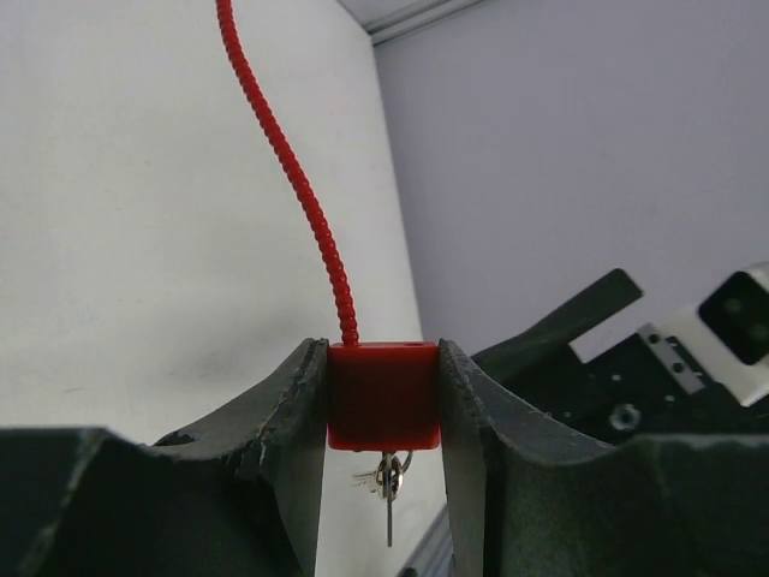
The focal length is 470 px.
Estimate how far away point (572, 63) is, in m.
0.646
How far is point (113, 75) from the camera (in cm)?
28.8
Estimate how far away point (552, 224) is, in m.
0.662
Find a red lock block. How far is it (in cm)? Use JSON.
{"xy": [382, 384], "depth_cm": 14.1}
